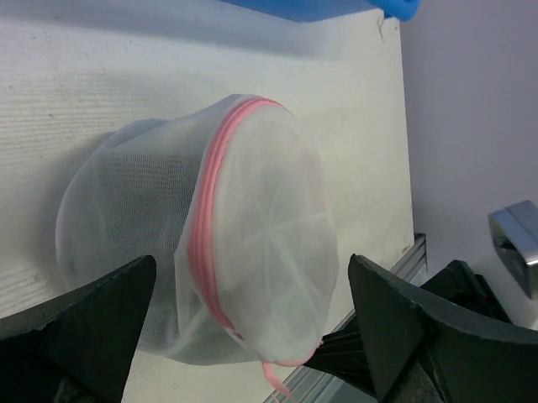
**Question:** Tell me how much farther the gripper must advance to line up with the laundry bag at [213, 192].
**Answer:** Close to 1.8cm.

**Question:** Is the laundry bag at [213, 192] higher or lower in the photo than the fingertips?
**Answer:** The laundry bag at [213, 192] is higher in the photo.

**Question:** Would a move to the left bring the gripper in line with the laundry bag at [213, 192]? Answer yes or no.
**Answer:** Yes

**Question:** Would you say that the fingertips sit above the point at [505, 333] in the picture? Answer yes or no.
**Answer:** Yes.

